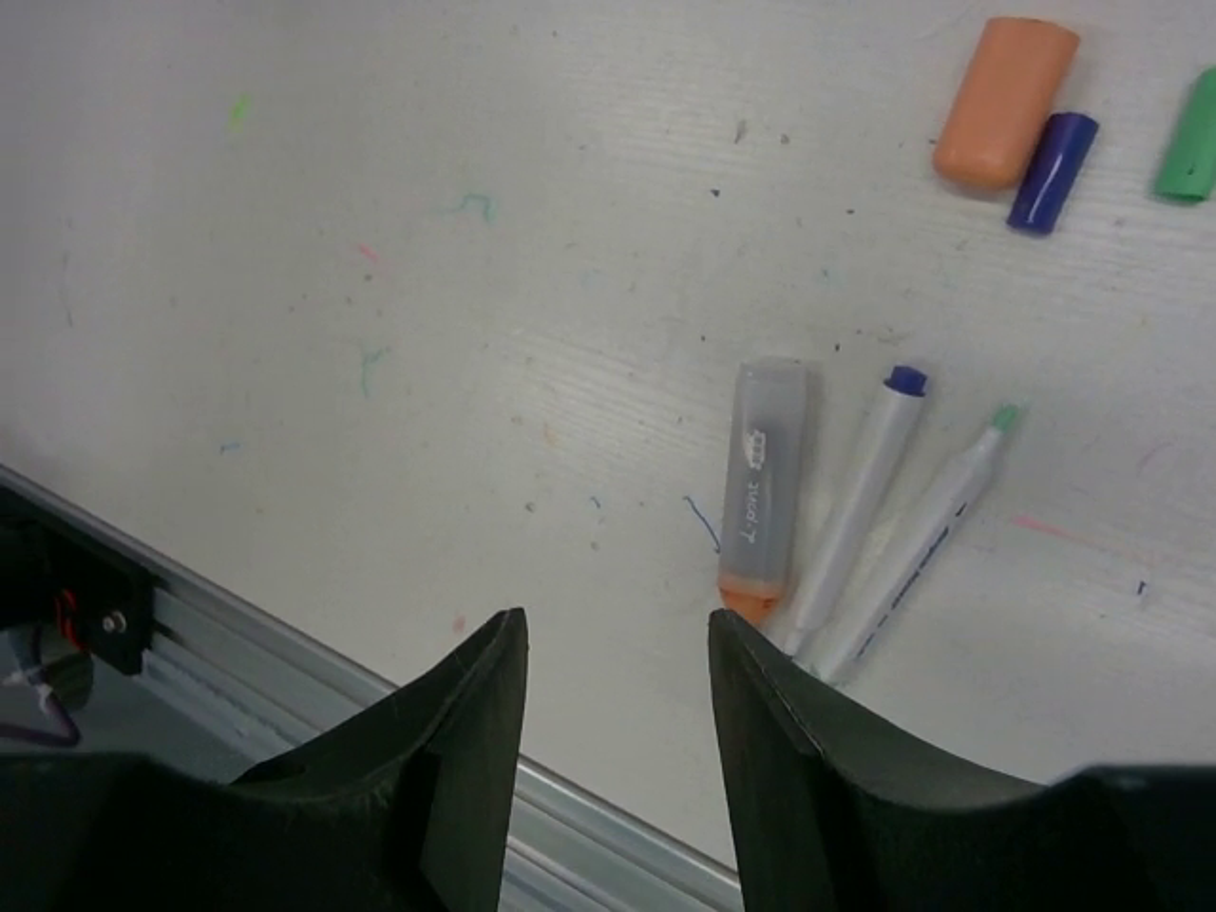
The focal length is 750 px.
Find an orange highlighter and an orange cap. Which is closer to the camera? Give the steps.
Orange highlighter: at (760, 491), depth ≈ 24.8 cm
Orange cap: at (1006, 103), depth ≈ 19.3 cm
Comparison: 19.3 < 24.8
Closer: orange cap
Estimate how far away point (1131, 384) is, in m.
0.208
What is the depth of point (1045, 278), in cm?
21.2
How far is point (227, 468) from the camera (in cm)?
38.9
